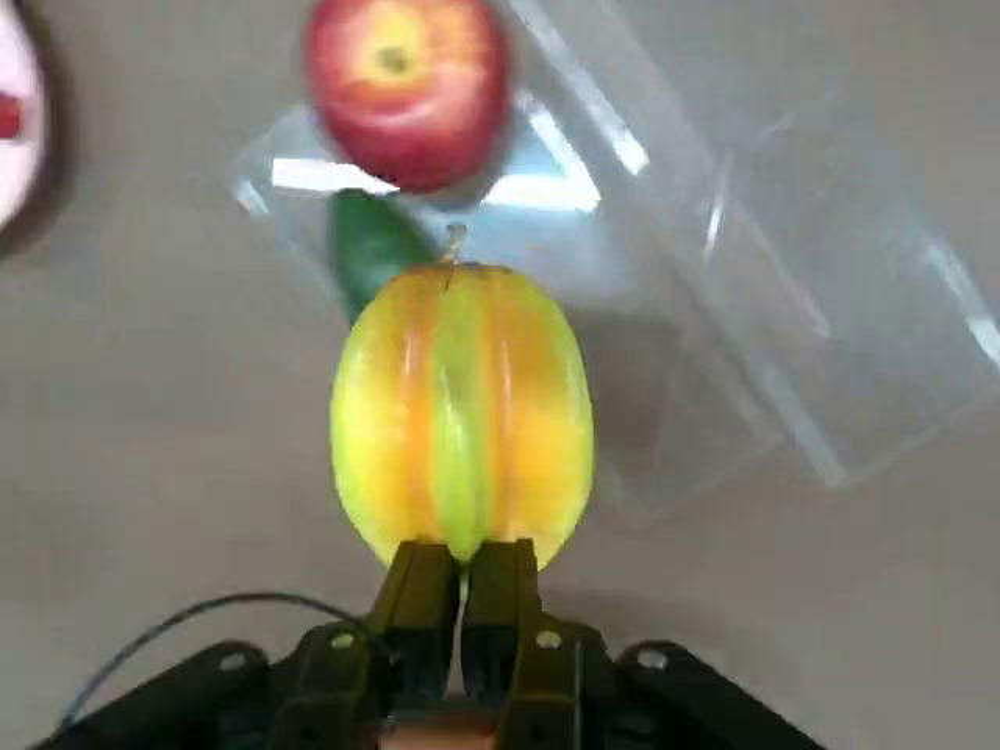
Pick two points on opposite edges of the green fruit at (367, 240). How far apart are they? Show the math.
Real size ≈ 4.4 cm
Opposite edges: (331, 268), (402, 214)
Size in pixels = √((402 − 331)² + (268 − 214)²) = 89 px
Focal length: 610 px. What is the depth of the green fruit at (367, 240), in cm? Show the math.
Distance from the camera = focal length × real size ÷ size in pixels = 610 × 4.4 ÷ 89 = 30.2 cm
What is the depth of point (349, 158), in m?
0.219
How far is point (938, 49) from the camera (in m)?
0.324
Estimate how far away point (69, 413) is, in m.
0.415
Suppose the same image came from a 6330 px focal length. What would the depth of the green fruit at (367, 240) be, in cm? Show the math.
Distance from the camera = focal length × real size ÷ size in pixels = 6330 × 4.4 ÷ 89 = 312.9 cm
